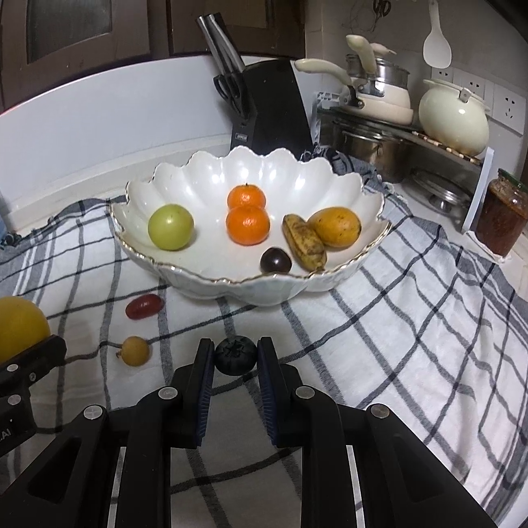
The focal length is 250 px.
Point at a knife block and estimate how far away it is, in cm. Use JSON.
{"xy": [277, 122], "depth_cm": 38.9}
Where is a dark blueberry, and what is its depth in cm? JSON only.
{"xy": [236, 354], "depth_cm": 11.3}
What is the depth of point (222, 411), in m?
0.15
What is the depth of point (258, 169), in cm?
34.3
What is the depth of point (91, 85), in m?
0.30
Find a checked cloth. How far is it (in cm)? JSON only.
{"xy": [428, 332], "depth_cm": 18.0}
